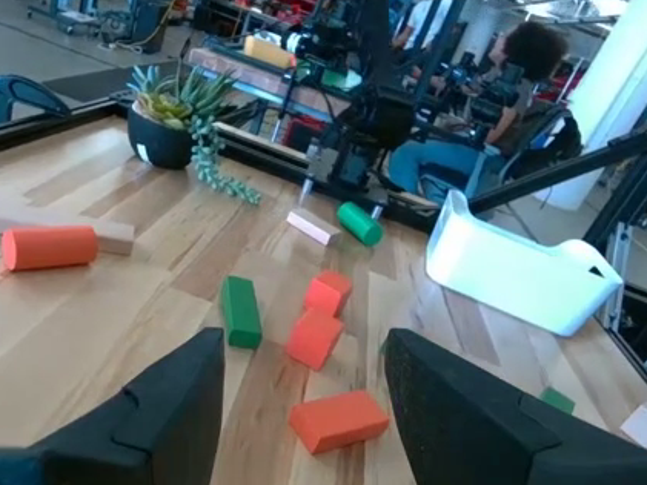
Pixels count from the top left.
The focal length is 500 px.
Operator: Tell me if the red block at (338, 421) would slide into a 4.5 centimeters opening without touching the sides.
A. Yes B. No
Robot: A.
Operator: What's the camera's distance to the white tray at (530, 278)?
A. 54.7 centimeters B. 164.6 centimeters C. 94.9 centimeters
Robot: A.
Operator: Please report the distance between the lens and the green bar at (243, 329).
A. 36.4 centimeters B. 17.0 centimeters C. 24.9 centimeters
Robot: A.
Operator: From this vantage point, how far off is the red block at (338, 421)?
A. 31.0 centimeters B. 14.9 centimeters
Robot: A.
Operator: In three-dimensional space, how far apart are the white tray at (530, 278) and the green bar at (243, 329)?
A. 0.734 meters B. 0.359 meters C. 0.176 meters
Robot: B.
